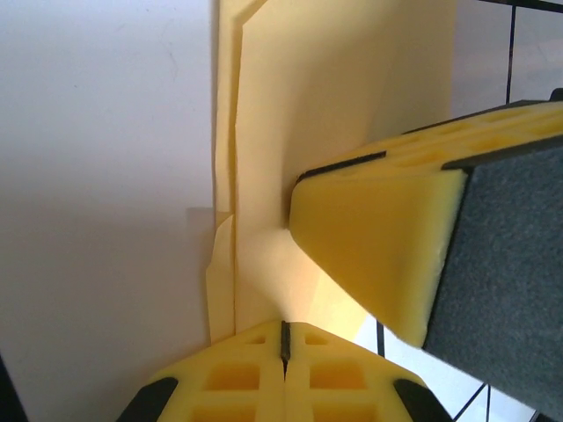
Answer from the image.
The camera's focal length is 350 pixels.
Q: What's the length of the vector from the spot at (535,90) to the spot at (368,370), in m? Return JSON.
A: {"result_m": 0.187}
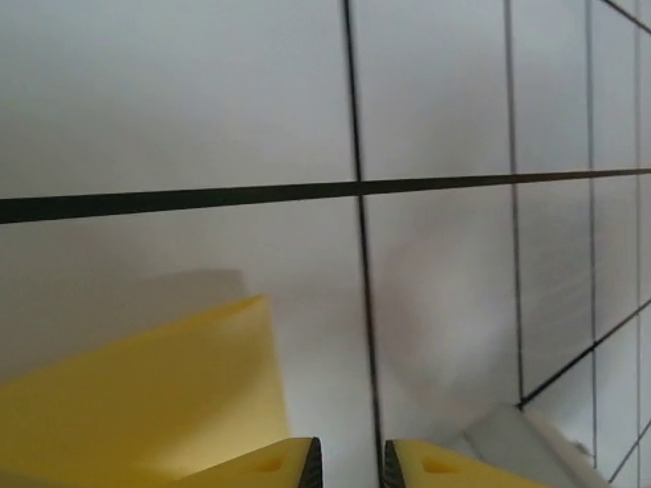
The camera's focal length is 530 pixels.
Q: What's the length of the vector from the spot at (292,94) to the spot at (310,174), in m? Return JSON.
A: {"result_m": 0.020}
